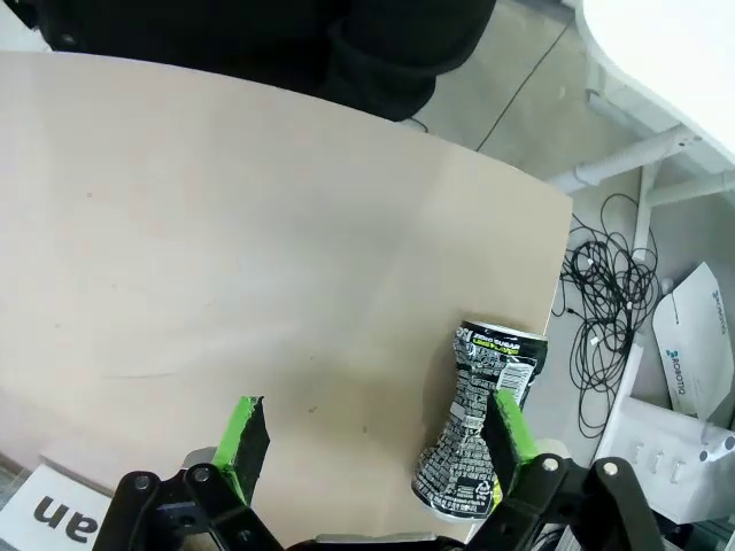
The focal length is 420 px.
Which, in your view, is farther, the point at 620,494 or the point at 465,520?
the point at 465,520

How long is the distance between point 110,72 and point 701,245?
5.993 feet

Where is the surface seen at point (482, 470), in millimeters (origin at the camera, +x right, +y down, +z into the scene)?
(62, 99, 199)

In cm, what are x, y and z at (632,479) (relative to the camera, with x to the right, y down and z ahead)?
(6.8, 5.0, 8.2)

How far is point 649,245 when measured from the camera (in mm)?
1210

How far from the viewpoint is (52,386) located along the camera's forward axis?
213 millimetres

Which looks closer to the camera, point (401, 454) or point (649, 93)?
point (401, 454)

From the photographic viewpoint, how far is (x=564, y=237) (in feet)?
0.842

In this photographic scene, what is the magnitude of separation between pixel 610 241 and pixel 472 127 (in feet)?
1.918

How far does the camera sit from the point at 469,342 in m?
0.207

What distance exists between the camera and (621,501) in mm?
75

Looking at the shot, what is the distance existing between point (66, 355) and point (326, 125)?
0.734ft

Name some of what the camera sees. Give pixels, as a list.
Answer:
- dented dark silver-grey metal can (477, 419)

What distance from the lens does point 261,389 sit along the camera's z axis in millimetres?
231

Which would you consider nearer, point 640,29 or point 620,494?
point 620,494

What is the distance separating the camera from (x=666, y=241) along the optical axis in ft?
4.014

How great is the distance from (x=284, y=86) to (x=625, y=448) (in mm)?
1384

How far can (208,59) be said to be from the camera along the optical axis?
240 mm
